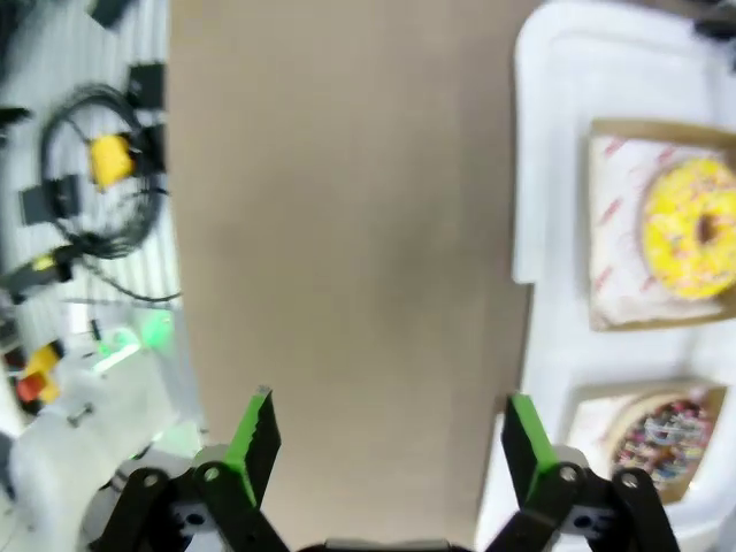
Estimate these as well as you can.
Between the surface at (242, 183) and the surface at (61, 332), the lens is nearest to the surface at (242, 183).
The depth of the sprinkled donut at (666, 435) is 24.4 cm.
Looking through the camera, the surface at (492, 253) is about 27.0 cm away.
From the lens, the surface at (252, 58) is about 25.6 cm away.
